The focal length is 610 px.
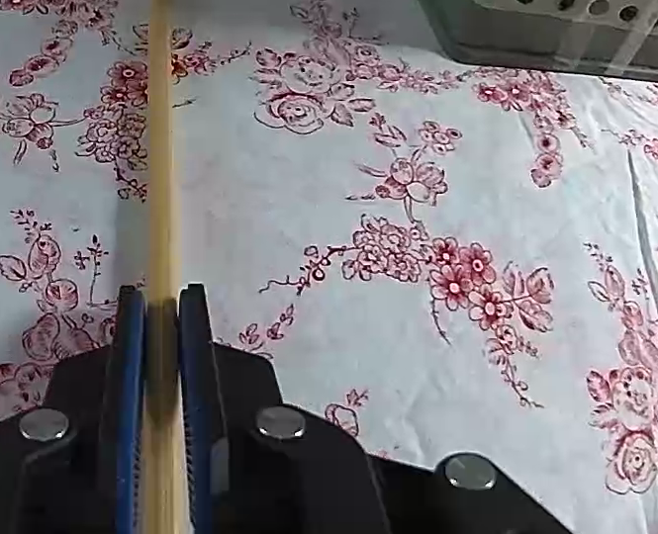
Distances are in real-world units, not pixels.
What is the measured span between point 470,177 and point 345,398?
0.258 ft

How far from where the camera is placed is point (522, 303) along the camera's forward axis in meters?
0.159

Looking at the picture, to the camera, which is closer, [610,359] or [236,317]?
[236,317]

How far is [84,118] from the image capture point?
0.150 m

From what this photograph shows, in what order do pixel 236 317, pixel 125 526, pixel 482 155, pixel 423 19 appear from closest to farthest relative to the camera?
pixel 125 526
pixel 236 317
pixel 482 155
pixel 423 19

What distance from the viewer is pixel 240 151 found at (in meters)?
0.159

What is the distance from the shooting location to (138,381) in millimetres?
91

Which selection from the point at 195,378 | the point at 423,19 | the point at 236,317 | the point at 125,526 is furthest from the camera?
the point at 423,19

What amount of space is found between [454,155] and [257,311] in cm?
8.0

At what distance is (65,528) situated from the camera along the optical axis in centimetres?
6.3

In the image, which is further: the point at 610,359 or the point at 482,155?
the point at 482,155

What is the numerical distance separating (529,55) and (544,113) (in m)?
0.025

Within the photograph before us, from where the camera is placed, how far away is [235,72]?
0.566ft

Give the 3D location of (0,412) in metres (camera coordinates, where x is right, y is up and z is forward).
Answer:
(-0.064, -0.032, 0.109)

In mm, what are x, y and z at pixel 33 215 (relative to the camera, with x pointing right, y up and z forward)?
(-70, 11, 132)

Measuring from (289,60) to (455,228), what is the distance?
7.2 cm

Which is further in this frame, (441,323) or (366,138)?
(366,138)

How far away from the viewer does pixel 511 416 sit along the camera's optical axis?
142 millimetres

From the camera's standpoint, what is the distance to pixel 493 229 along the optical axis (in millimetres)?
169

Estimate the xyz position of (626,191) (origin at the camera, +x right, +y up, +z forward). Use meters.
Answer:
(0.105, 0.021, 0.194)

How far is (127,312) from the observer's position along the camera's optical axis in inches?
4.19

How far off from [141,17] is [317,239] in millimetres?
93

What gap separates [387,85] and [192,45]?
0.063 metres
